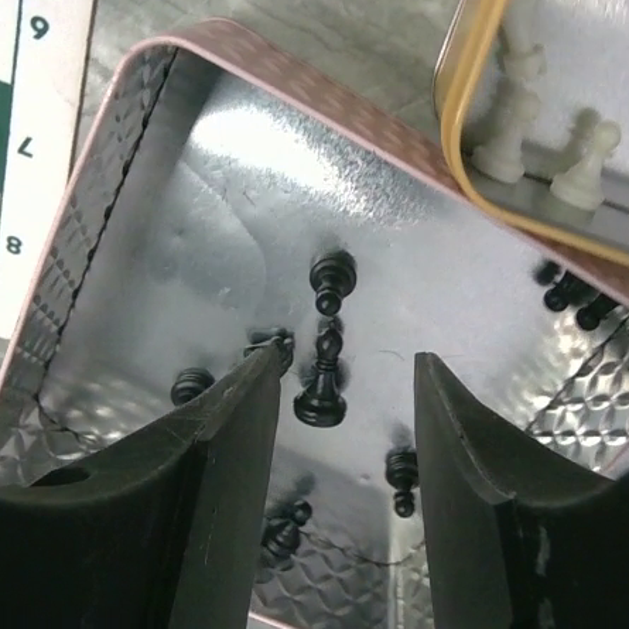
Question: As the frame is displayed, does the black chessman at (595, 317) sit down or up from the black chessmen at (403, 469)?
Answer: Up.

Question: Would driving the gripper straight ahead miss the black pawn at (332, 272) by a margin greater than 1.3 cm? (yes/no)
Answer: Yes.

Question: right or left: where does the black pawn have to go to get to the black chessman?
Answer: Right.

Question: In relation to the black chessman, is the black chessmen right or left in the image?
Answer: Left.

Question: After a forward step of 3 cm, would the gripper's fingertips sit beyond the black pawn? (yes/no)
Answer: No.

